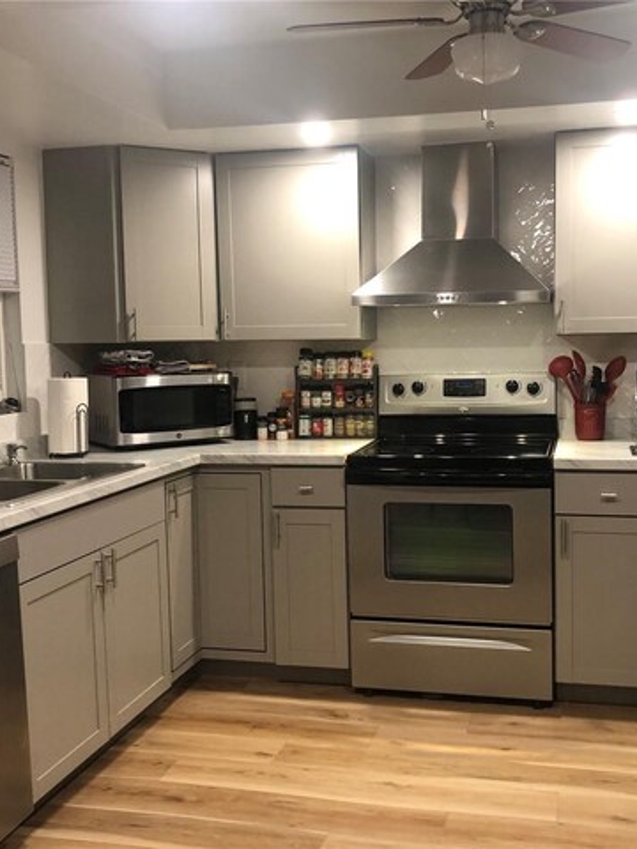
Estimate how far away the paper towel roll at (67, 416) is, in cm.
351.0
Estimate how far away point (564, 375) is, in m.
3.852
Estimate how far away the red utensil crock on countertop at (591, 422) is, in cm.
381.1
